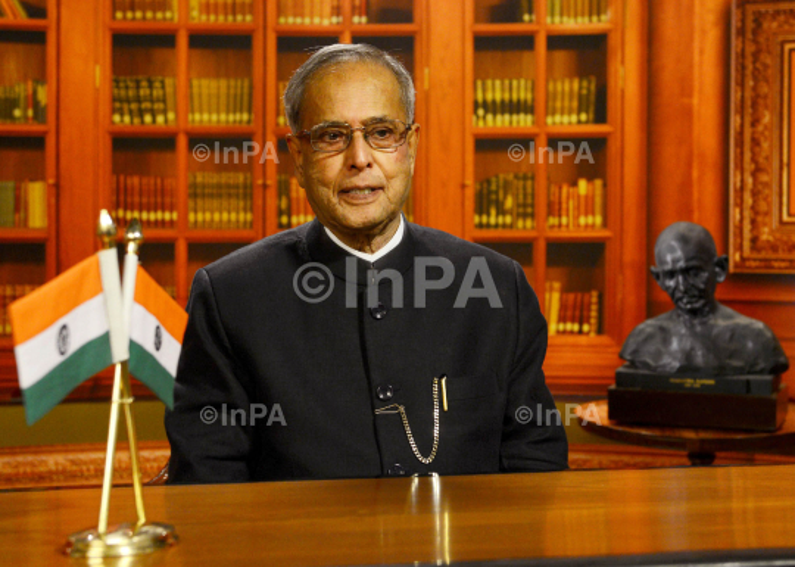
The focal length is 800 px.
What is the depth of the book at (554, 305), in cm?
395.7
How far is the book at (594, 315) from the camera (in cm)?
394.1
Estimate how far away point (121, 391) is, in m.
0.773
